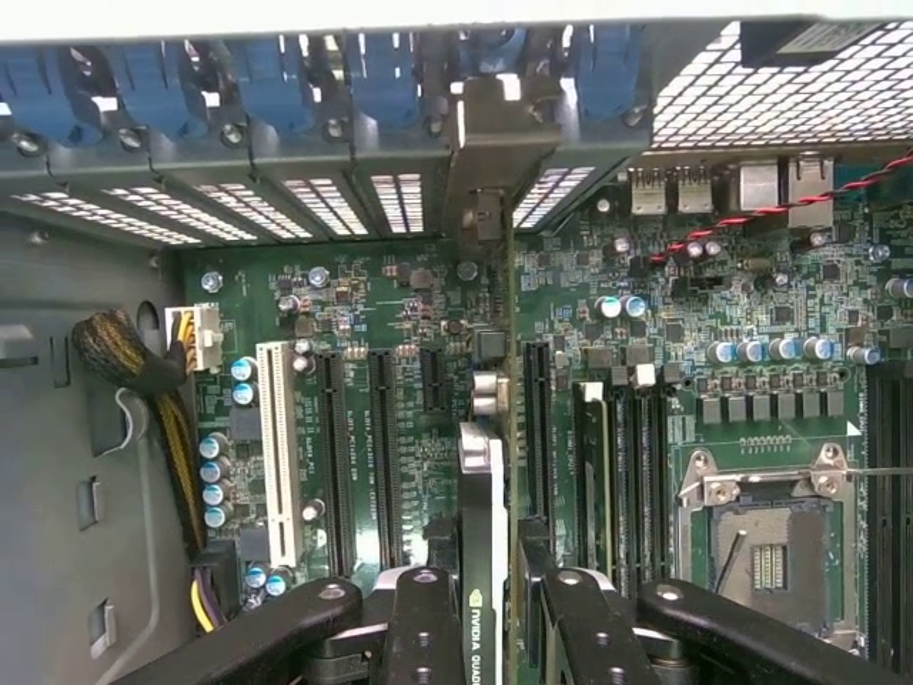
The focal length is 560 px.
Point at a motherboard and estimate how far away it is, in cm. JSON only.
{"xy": [692, 386], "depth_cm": 23.0}
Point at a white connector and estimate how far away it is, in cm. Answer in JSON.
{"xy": [207, 331], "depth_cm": 20.3}
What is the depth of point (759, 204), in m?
0.200
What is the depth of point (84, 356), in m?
0.152
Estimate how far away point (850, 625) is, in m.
0.237
